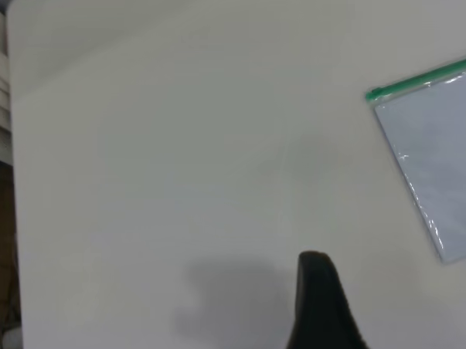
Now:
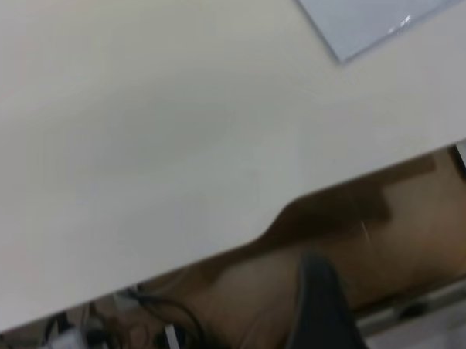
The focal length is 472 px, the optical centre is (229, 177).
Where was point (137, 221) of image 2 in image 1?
out of view
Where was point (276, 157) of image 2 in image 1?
[374, 331]
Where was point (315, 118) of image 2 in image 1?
[412, 305]
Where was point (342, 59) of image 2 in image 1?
[446, 260]
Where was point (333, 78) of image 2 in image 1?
[433, 274]
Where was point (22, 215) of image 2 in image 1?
[173, 337]
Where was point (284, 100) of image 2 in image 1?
[389, 285]
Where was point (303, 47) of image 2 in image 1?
[412, 242]
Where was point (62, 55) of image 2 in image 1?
[219, 215]
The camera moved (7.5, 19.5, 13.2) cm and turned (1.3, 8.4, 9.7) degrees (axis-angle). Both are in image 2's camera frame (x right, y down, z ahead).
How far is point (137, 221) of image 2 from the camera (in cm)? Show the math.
In image 1: out of view, so can't triangulate
Estimated depth: about 44.6 cm
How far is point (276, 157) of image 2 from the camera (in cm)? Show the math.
In image 1: (374, 331)
Lens distortion: small
Without the rotation = (374, 331) rotated by (-1.3, -8.4, -9.7) degrees = (326, 317)
Shift in y = 317 - 157 = 160 px
Pixels from centre = 317 - 177 = 140 px
Depth = (focal length * move down - pixels from centre * move ahead) / shift = (472 * 19.5 - 140 * 13.2) / 160 = (9204 - 1848) / 160 = 7356 / 160 = 46.0 cm
